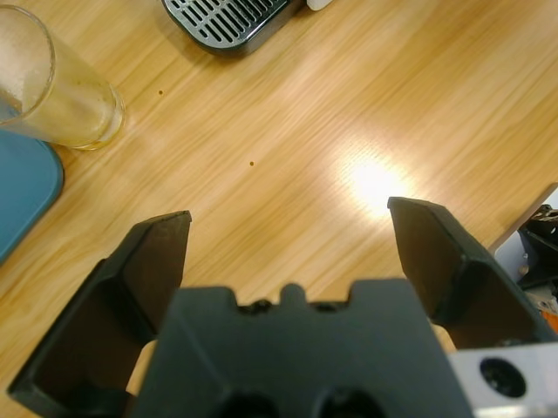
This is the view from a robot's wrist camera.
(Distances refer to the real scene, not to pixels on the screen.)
Pixel column 140, row 299 lies at a distance from pixel column 390, row 138 of about 23.7 centimeters.
Looking through the camera, pixel column 380, row 397 is about 3.9 centimeters away.
Seen from the camera, pixel column 398, row 39 lies at a depth of 23.2 centimeters.
